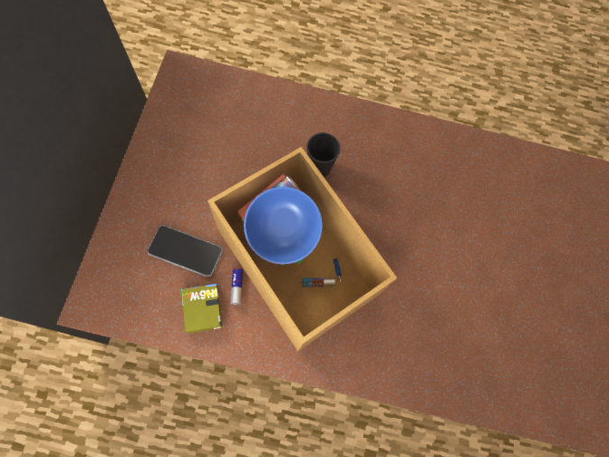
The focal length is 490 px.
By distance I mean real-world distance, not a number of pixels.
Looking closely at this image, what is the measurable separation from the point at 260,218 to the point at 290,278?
171 millimetres

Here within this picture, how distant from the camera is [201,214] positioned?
1052 mm

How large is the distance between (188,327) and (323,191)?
0.366m

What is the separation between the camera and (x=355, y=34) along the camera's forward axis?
80.97 inches

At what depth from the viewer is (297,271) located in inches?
40.25

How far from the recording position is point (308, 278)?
1.003 meters

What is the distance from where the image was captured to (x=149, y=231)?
1035mm

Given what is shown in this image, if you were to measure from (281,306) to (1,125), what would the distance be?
568 mm

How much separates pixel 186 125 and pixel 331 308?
0.517 m

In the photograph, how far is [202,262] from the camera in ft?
3.321

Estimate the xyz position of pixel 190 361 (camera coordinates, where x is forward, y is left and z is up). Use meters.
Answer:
(1.620, 0.369, -0.431)

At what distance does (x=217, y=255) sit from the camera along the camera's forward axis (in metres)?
1.019

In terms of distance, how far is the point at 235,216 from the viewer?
1.009 metres

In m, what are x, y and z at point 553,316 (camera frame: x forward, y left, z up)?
(1.025, -0.525, -0.187)

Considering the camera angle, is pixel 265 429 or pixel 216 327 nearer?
pixel 216 327

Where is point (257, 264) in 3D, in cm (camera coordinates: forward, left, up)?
(102.3, 9.6, -7.4)

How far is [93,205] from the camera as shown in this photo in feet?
4.193

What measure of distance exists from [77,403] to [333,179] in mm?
1112

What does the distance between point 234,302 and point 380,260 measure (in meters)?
0.307
